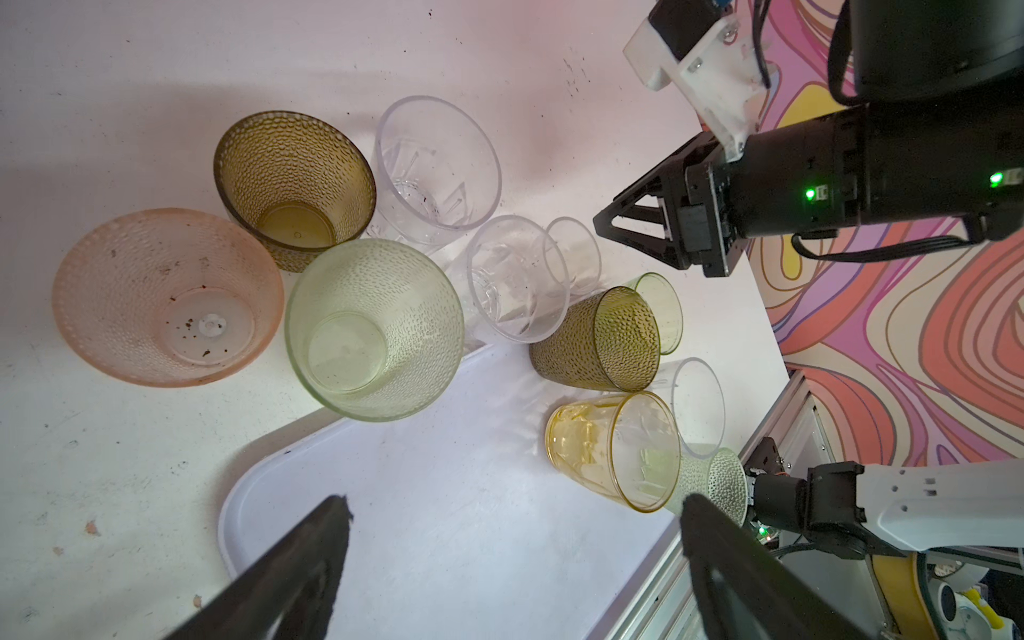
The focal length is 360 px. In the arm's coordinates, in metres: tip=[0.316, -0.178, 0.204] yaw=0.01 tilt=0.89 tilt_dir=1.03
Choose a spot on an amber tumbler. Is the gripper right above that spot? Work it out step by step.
Amber tumbler: pixel (602, 352)
Going straight down, the gripper lands at: (362, 457)
Error right in the image: about 0.141 m
Error up in the image: about 0.067 m
Image right, in the arm's axes = (cos(yaw), sin(yaw)) = (cos(0.01), sin(0.01)) = (1.000, 0.010)
Image up, in the arm's axes = (-sin(yaw), cos(yaw)) = (-0.010, 1.000)
Move = error right * image right + error up * image up = 0.141 * (1.000, 0.010) + 0.067 * (-0.010, 1.000) = (0.140, 0.068) m
Target = tip + move = (0.316, -0.178) + (0.140, 0.068) = (0.456, -0.110) m
Distance to move = sqrt(0.140^2 + 0.068^2) = 0.156 m
Lined up (within 0.02 m)? 0.156 >= 0.02, so no
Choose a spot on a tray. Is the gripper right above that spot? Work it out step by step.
Tray: pixel (488, 550)
Going straight down, the gripper lands at: (362, 457)
Error right in the image: about 0.102 m
Error up in the image: about -0.072 m
Image right, in the arm's axes = (cos(yaw), sin(yaw)) = (cos(0.01), sin(0.01)) = (1.000, 0.010)
Image up, in the arm's axes = (-sin(yaw), cos(yaw)) = (-0.010, 1.000)
Move = error right * image right + error up * image up = 0.102 * (1.000, 0.010) + (-0.072) * (-0.010, 1.000) = (0.103, -0.071) m
Target = tip + move = (0.316, -0.178) + (0.103, -0.071) = (0.419, -0.249) m
Distance to move = sqrt(0.103^2 + (-0.071)^2) = 0.125 m
Lined up (within 0.02 m)? 0.125 >= 0.02, so no
